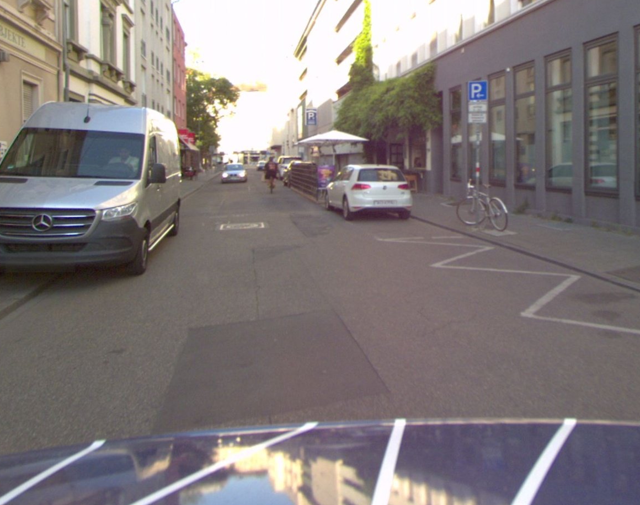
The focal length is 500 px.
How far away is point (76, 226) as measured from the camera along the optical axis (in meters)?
6.89

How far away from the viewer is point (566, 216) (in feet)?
34.6

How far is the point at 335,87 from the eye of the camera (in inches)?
1464

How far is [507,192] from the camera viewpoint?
12885 millimetres

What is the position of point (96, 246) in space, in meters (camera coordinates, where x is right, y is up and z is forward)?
(-2.75, 0.13, 7.02)

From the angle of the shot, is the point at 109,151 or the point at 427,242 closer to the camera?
the point at 109,151

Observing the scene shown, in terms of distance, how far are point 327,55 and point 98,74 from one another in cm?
2423

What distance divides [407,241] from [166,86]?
30.0 metres

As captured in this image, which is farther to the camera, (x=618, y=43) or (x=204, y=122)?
(x=204, y=122)

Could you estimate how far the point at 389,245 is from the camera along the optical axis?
9.83 metres

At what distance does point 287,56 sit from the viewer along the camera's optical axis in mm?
73725

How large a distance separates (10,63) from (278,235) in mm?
7314

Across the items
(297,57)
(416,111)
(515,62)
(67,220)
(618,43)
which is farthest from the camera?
(297,57)

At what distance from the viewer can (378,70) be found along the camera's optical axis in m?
25.8

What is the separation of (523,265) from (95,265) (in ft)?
20.0

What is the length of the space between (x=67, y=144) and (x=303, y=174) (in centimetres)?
1476

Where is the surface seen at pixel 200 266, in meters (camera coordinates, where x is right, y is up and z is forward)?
(-1.88, -0.18, 8.86)

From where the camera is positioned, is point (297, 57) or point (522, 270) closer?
point (522, 270)

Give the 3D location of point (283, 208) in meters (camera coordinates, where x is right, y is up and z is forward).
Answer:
(-1.12, 1.58, 17.85)

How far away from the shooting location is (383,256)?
28.8ft

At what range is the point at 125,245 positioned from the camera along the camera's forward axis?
7.19 m

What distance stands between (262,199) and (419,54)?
8699 millimetres

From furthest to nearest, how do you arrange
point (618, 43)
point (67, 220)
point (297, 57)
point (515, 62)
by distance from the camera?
point (297, 57)
point (515, 62)
point (618, 43)
point (67, 220)
